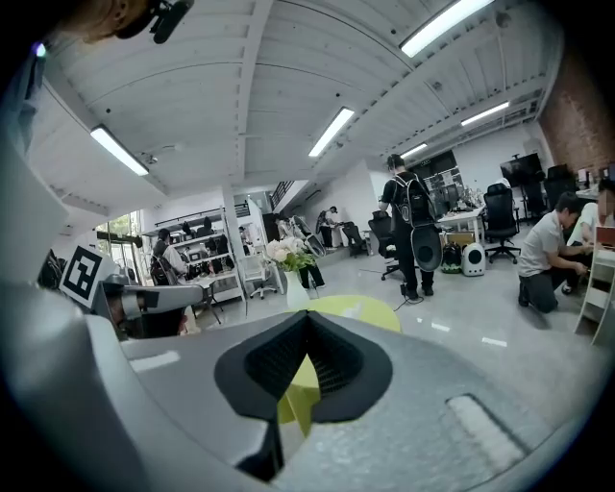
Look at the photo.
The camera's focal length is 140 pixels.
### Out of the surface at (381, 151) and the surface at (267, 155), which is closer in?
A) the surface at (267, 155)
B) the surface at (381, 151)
A) the surface at (267, 155)

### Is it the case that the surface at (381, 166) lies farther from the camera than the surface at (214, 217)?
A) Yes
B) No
A) Yes

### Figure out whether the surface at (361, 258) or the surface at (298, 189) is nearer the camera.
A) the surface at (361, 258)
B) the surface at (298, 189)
A) the surface at (361, 258)

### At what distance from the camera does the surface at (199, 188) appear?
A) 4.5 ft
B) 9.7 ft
B) 9.7 ft

